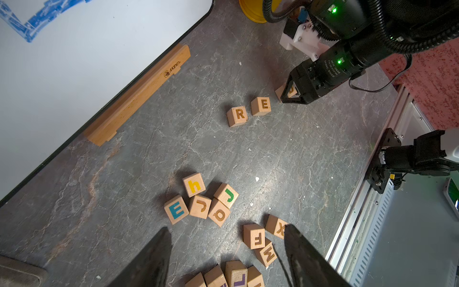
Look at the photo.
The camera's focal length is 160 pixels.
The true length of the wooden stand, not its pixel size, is 189 mm.
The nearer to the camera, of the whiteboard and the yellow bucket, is the whiteboard.
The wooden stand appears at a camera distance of 205 mm.
